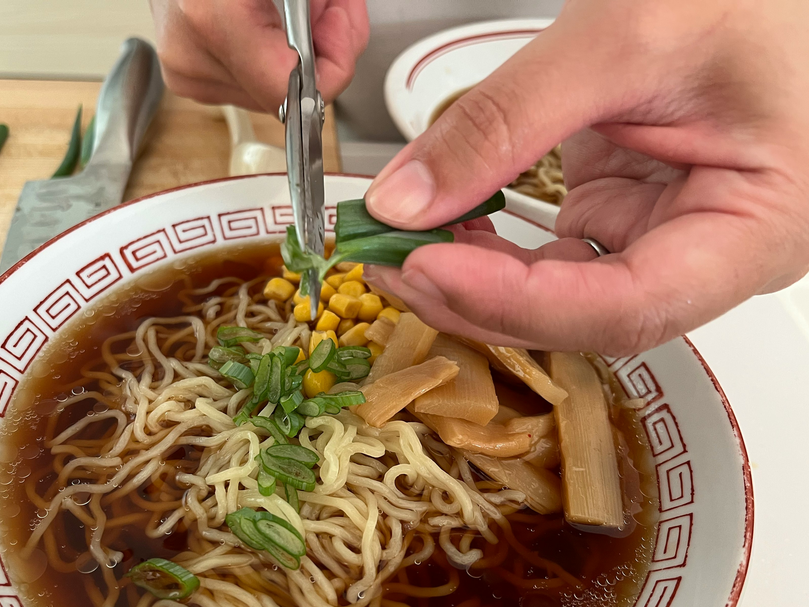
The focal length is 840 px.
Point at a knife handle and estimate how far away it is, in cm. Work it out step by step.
Location: (127, 104)
Endpoints: (109, 164), (144, 41)
Apparent size = √((144 - 109)² + (164 - 41)²) = 128 px
Real size ≈ 7.1 cm
Depth = focal length · real size / apparent size = 840 · 7.1 / 128 = 46.6 cm
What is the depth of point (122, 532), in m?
0.330
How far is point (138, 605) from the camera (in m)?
0.313
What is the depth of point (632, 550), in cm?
33.0
